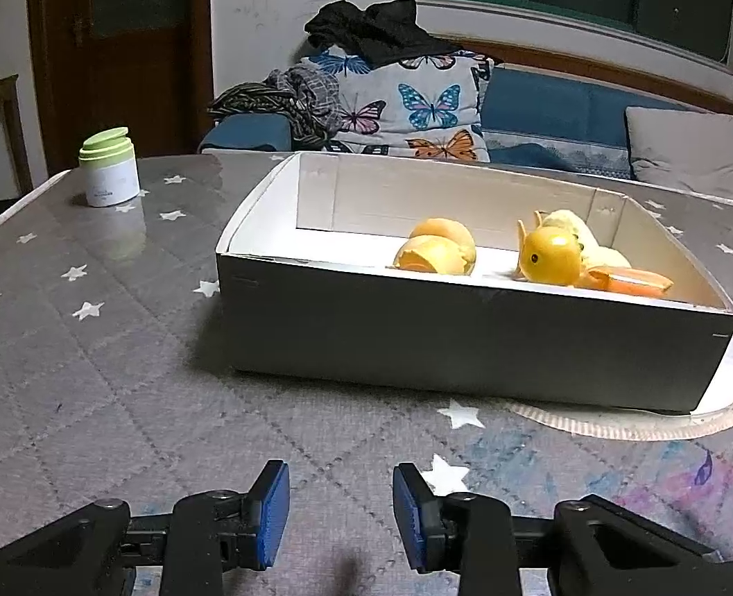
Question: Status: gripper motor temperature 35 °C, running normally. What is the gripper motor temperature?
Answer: The gripper motor temperature is 35 °C.

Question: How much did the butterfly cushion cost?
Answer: I can't tell the cushion's price from the photo.

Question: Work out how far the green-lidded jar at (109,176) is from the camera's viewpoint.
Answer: The range from the camera to the green-lidded jar at (109,176) is 19.5 in.

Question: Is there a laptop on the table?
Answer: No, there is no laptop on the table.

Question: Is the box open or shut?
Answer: Open at the top

